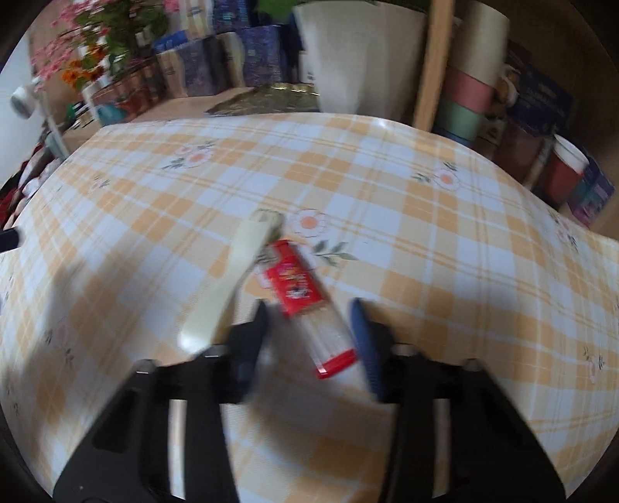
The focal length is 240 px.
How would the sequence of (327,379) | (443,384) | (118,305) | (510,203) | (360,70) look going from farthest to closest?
(360,70) > (510,203) > (118,305) > (327,379) > (443,384)

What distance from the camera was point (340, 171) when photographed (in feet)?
0.668

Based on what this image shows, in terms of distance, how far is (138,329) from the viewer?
0.117m

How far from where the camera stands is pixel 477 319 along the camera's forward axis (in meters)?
0.119

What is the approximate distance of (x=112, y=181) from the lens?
0.221 m

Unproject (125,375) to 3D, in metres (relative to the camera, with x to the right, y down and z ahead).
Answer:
(-0.114, 0.079, 0.098)

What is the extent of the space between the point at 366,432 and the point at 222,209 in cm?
17.7

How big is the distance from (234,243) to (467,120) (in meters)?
0.292

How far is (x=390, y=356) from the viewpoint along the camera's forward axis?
77 mm

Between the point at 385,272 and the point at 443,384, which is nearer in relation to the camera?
the point at 443,384

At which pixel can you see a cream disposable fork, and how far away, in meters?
(228,283), 0.139 meters

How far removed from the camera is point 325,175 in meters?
0.200

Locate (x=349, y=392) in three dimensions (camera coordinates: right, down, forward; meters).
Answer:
(0.019, 0.071, 0.102)

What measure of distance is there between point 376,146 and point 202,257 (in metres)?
0.199

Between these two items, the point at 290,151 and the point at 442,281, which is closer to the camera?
the point at 442,281

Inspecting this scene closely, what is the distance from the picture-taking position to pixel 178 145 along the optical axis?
251 millimetres

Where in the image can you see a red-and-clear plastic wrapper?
(306, 306)

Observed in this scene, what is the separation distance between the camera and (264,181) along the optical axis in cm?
19.6

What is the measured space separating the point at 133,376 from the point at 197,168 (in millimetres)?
207
